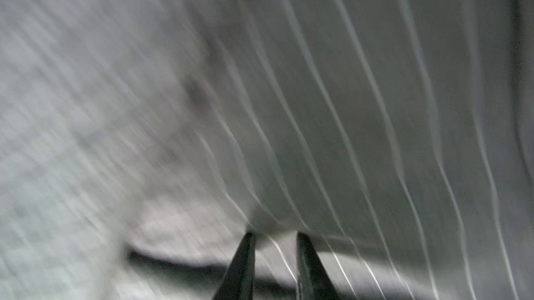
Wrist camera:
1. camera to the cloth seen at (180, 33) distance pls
66mm, roughly.
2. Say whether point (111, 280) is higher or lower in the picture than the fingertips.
In the picture, point (111, 280) appears lower than the fingertips.
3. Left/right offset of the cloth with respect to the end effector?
Around 28mm to the left.
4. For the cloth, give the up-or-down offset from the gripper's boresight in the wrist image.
Should be 82mm up.
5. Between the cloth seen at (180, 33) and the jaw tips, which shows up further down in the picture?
The jaw tips are further down in the picture.
